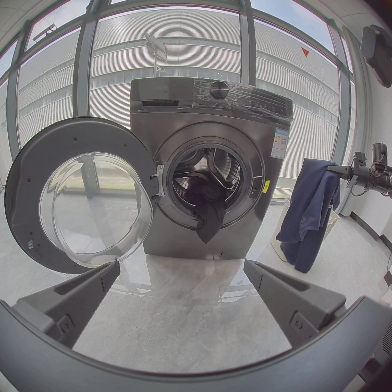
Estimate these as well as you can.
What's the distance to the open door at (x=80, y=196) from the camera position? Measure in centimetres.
23.9
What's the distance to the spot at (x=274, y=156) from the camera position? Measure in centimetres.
45.9
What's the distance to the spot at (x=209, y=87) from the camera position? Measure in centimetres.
34.3
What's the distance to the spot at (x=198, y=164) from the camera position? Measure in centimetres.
73.3
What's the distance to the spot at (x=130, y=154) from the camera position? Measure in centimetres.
32.0
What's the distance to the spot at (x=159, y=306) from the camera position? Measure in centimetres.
45.3
